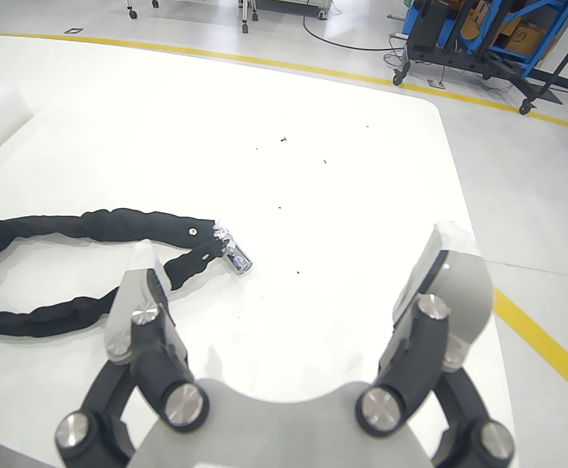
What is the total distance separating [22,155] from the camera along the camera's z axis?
32.1 centimetres

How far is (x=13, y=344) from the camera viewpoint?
20.8 cm

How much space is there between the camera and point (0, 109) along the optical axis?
0.313m

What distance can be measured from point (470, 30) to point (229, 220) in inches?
117.59

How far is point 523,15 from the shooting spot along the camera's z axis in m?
2.010

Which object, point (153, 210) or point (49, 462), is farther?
point (153, 210)

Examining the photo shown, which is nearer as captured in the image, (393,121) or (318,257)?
(318,257)

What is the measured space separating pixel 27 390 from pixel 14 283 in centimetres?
10.3

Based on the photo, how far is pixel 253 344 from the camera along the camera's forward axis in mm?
235

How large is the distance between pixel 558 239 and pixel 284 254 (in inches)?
60.98

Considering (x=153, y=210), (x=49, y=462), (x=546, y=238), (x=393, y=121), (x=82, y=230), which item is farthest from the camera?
(x=546, y=238)

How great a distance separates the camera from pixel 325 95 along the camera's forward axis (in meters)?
0.463

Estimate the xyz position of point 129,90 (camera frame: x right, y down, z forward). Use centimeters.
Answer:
(-25.3, -23.8, 41.7)

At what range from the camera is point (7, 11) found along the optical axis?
2.393 m

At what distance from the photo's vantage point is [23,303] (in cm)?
22.8

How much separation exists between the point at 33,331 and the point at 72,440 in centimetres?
21.6

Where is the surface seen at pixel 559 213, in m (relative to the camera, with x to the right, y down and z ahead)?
(1.374, -0.101, 1.292)
